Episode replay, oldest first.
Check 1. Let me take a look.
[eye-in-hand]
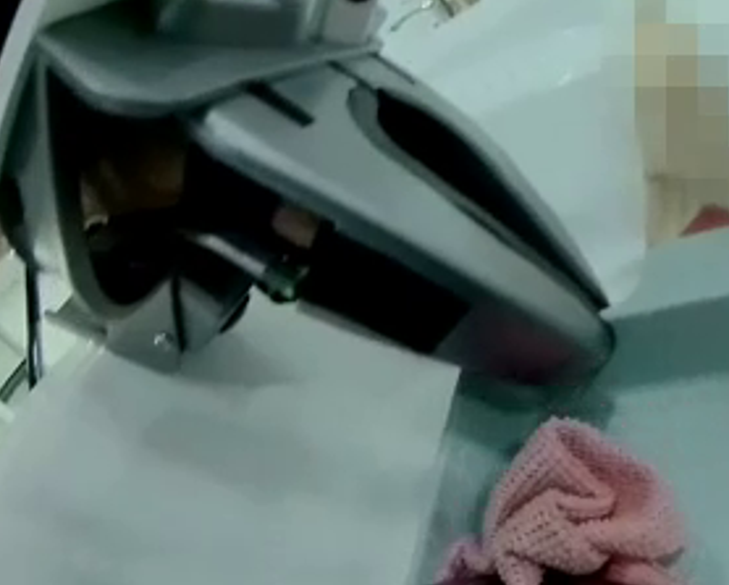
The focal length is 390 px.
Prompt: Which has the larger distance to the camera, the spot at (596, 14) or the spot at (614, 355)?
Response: spot at (596, 14)

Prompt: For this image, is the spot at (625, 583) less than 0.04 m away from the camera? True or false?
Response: false

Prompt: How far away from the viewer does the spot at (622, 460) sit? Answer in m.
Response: 0.081

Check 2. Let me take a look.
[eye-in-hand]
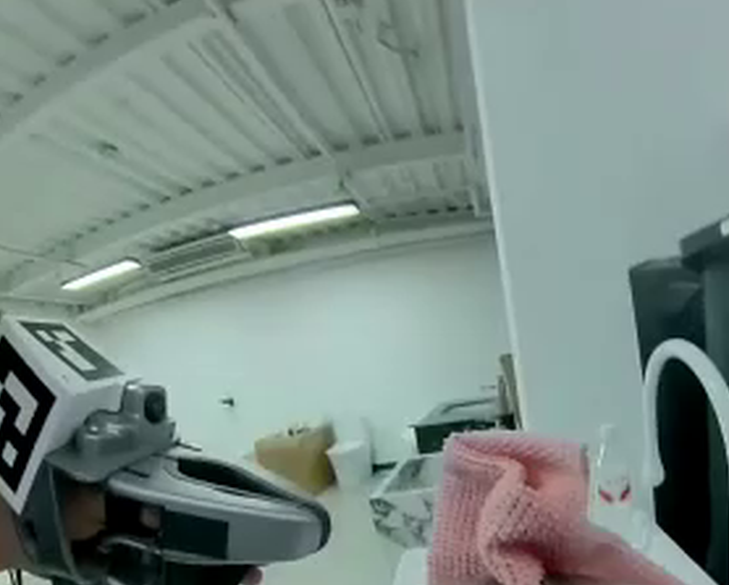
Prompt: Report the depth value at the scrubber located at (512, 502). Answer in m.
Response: 0.086

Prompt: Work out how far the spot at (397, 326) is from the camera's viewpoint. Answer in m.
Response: 4.408

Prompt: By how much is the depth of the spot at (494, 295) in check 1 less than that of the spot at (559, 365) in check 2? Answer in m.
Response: 0.592

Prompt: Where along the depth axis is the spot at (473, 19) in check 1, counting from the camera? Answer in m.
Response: 0.336

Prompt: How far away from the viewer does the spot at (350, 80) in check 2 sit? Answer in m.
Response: 2.602

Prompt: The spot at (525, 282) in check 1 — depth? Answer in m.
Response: 0.078

